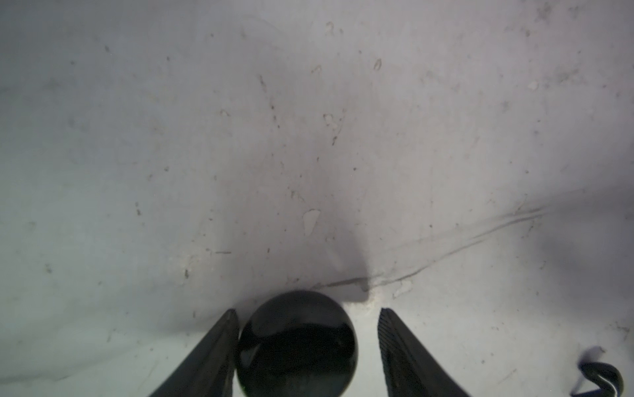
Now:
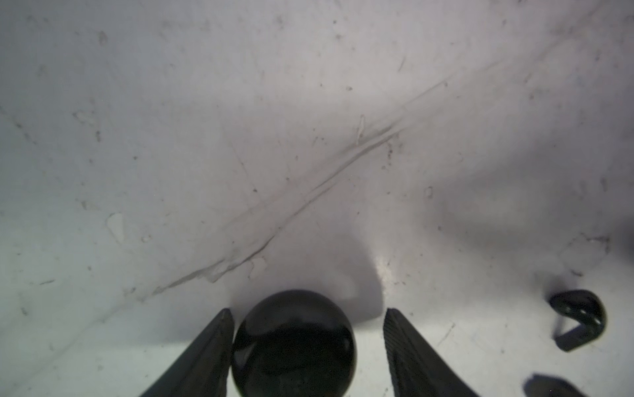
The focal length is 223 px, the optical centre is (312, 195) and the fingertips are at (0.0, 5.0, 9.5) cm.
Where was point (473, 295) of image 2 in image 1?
[535, 350]
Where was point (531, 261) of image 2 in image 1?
[579, 334]
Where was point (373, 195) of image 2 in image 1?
[507, 256]
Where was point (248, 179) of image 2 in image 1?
[430, 215]
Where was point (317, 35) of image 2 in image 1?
[523, 126]
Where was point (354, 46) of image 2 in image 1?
[543, 143]
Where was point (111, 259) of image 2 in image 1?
[291, 247]
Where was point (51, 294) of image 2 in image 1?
[222, 265]
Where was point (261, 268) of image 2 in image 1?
[405, 289]
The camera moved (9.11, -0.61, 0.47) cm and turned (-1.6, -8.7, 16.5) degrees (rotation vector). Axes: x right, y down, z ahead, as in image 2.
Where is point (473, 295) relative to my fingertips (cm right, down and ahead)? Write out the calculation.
Same point in image 1: (535, 350)
Lens distortion: small
Without the rotation = (535, 350) rotated by (1.6, 8.7, -16.5) degrees = (655, 284)
Disparity in x = 655 - 473 = 182 px
Pixels from centre = 655 - 312 = 343 px
Depth = (focal length · move right - pixels from centre · move ahead) / disparity = (223 · 9.11 - 343 · 0.47) / 182 = (2031.53 - 161.21) / 182 = 1870.32 / 182 = 10.3 cm
Right of the camera ≈ 7.5 cm
Down from the camera ≈ 4.3 cm
Offset = (right, down, depth) - fingertips = (7.5, 4.3, 10.3) - (0.0, 5.0, 9.5) = (7.5, -0.7, 0.8) cm
If I closed now, would that point be between the fingertips? no
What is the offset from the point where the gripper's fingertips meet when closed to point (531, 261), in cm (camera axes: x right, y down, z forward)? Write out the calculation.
Same point in image 1: (579, 334)
Lens distortion: small
Without the rotation = (579, 334) rotated by (1.6, 8.7, -16.5) degrees = (714, 254)
Disparity in x = 714 - 531 = 183 px
Pixels from centre = 714 - 312 = 402 px
Depth = (focal length · move right - pixels from centre · move ahead) / disparity = (223 · 9.11 - 402 · 0.47) / 183 = (2031.53 - 188.94) / 183 = 1842.59 / 183 = 10.1 cm
Right of the camera ≈ 10.0 cm
Down from the camera ≈ 2.8 cm
Offset = (right, down, depth) - fingertips = (10.0, 2.8, 10.1) - (0.0, 5.0, 9.5) = (10.0, -2.2, 0.6) cm
If I closed now, would that point be between the fingertips? no
